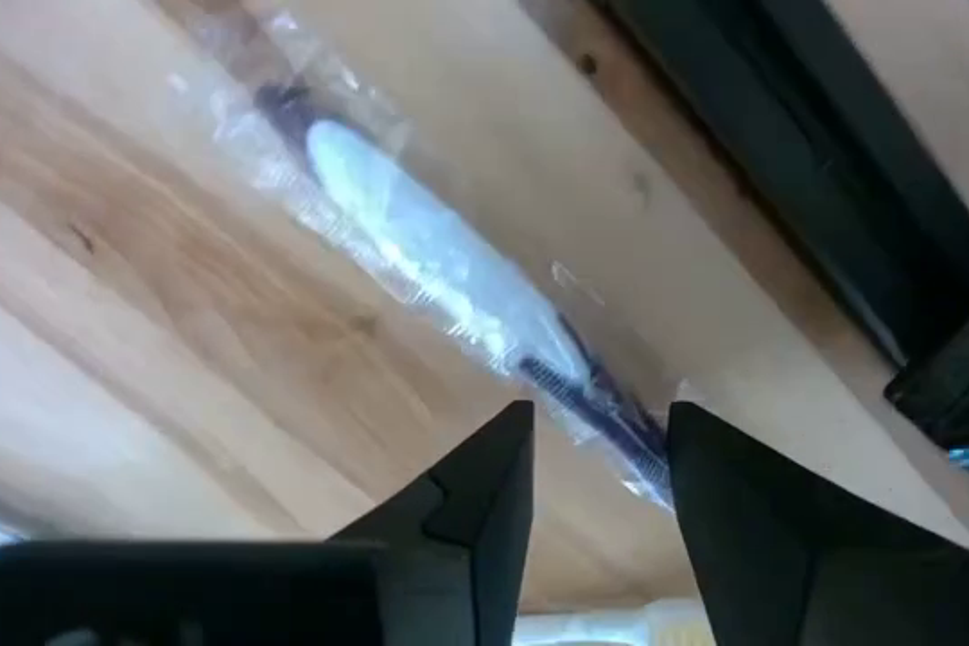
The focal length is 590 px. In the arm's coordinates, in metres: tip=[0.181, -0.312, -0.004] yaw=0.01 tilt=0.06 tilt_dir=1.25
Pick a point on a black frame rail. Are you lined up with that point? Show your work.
Black frame rail: at (781, 164)
Going straight down, the gripper lands at: (602, 419)
Gap right in the image ≈ 0.024 m
Gap up in the image ≈ 0.048 m
Image right, in the arm's axes = (cos(yaw), sin(yaw)) = (cos(0.01), sin(0.01)) = (1.000, 0.010)
Image up, in the arm's axes = (-sin(yaw), cos(yaw)) = (-0.010, 1.000)
Move = gap right * image right + gap up * image up = 0.024 * (1.000, 0.010) + 0.048 * (-0.010, 1.000) = (0.024, 0.048) m
New position = tip + move = (0.181, -0.312) + (0.024, 0.048) = (0.205, -0.264) m
Length of the move = sqrt(0.024^2 + 0.048^2) = 0.054 m
Lined up (within 0.02 m)? 0.054 >= 0.02, so no
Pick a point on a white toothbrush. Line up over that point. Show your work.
White toothbrush: at (424, 235)
Going straight down, the gripper lands at: (602, 419)
Gap right in the image ≈ -0.032 m
Gap up in the image ≈ 0.035 m
Image right, in the arm's axes = (cos(yaw), sin(yaw)) = (cos(0.01), sin(0.01)) = (1.000, 0.010)
Image up, in the arm's axes = (-sin(yaw), cos(yaw)) = (-0.010, 1.000)
Move = gap right * image right + gap up * image up = -0.032 * (1.000, 0.010) + 0.035 * (-0.010, 1.000) = (-0.032, 0.035) m
New position = tip + move = (0.181, -0.312) + (-0.032, 0.035) = (0.149, -0.277) m
Length of the move = sqrt((-0.032)^2 + 0.035^2) = 0.047 m
Lined up before the move (within 0.02 m)? 0.047 >= 0.02, so no
